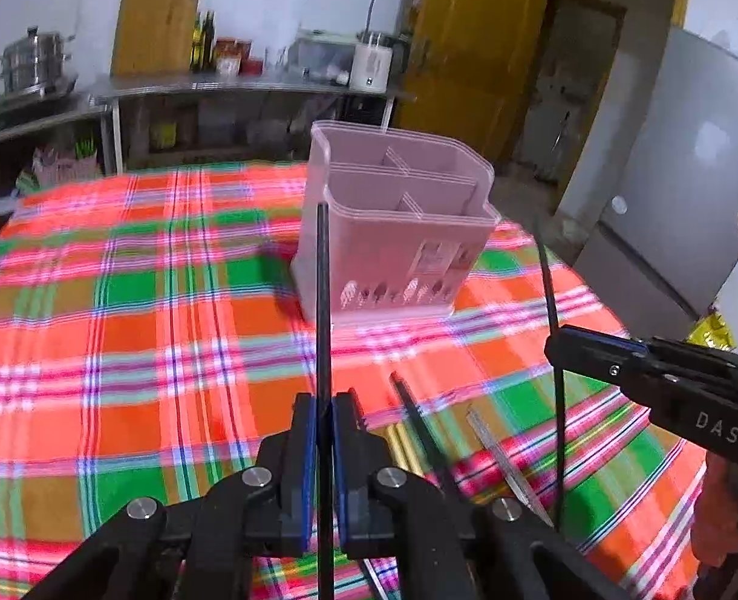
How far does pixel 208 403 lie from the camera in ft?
0.732

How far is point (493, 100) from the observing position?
66.72 inches

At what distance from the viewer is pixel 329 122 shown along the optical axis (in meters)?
1.568

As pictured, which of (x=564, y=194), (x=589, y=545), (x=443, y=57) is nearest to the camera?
(x=589, y=545)

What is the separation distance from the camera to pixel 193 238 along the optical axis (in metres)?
0.347

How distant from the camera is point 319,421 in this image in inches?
4.28

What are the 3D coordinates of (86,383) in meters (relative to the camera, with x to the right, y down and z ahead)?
(-0.196, 0.058, 0.200)

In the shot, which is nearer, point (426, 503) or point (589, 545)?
point (426, 503)

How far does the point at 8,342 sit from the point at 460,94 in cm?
186.4

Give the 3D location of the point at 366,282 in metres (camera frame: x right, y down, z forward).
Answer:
(-0.002, -0.014, 0.290)

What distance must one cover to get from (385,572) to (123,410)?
0.194 m

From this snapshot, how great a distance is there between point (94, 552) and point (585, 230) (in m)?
3.233

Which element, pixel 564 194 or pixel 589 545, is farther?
pixel 564 194

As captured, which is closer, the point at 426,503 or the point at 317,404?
the point at 426,503

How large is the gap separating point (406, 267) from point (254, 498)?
0.779 ft

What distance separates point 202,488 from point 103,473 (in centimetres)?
6.5

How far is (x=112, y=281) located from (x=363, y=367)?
0.233 meters

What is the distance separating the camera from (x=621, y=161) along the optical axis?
2209 millimetres

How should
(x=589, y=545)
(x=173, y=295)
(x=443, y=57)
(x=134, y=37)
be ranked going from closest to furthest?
1. (x=589, y=545)
2. (x=173, y=295)
3. (x=134, y=37)
4. (x=443, y=57)

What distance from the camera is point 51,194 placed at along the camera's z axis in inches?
14.60

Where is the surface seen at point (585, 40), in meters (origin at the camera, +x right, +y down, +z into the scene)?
(2.120, -2.410, 2.402)

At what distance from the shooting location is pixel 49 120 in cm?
67.2

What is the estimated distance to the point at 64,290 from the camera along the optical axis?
250 mm
